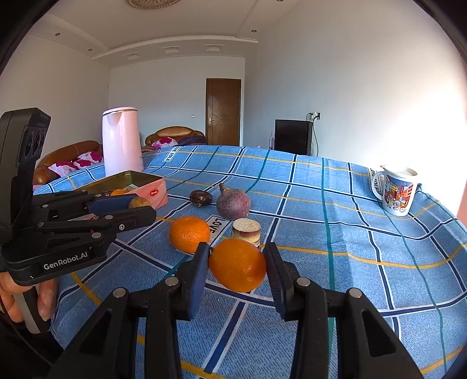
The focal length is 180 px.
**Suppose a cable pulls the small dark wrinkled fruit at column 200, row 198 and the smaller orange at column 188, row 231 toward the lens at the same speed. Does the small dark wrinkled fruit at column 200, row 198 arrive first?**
No.

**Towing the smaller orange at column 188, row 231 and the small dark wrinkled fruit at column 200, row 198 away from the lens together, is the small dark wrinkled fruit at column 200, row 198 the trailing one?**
No.

